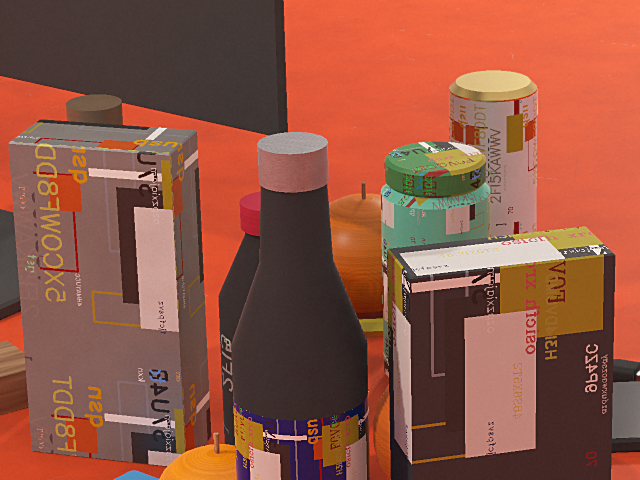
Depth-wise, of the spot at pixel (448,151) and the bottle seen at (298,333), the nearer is the bottle seen at (298,333).
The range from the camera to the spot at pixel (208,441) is 125 cm.
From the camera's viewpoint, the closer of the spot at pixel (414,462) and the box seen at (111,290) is the spot at pixel (414,462).
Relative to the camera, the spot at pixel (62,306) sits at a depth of 121 cm.
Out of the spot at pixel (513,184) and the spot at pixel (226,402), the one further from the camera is the spot at pixel (513,184).
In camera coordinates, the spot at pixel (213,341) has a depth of 138 cm.
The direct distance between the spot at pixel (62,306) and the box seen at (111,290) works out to 3 cm.
